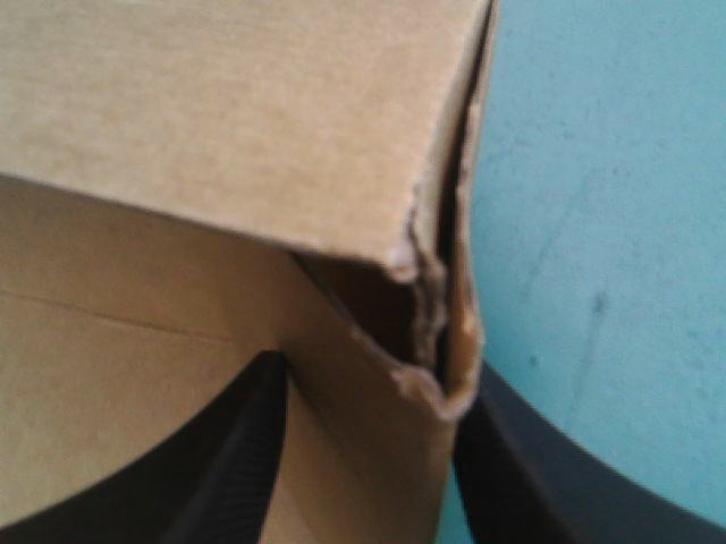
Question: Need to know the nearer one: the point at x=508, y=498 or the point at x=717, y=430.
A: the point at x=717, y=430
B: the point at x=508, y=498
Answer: B

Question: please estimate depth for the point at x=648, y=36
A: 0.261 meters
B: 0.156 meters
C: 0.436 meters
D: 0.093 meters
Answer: A

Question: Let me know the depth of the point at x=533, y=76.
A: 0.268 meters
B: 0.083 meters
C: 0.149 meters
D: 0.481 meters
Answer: A

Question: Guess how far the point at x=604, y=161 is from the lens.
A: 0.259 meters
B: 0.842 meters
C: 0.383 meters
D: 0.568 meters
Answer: A

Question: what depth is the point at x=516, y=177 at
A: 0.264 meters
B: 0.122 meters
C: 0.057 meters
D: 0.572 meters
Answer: A

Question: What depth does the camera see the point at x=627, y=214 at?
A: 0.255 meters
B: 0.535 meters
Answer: A

